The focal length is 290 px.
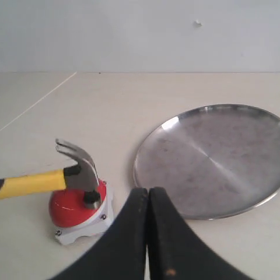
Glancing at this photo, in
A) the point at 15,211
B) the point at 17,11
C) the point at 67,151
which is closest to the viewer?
the point at 67,151

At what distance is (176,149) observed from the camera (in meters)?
0.503

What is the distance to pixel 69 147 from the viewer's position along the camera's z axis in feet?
1.151

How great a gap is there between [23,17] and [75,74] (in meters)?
0.237

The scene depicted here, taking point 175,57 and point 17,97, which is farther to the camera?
point 17,97

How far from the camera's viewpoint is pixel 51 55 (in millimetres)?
994

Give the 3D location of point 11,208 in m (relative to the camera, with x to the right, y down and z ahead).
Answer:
(-0.240, 0.127, 0.551)

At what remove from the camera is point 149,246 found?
0.350 feet

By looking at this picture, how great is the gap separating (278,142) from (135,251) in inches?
16.34

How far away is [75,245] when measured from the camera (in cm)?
43.2

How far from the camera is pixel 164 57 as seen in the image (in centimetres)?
72.0

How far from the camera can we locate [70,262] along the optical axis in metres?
0.413

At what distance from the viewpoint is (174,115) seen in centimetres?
59.4

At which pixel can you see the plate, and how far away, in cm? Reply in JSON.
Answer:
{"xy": [217, 154], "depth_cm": 46.3}

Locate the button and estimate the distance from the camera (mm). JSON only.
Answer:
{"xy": [69, 210], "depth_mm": 398}

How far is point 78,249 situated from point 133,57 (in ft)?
1.737

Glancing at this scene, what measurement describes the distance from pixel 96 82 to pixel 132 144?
14.45 inches

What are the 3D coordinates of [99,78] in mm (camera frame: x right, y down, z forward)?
(-122, -189, 878)
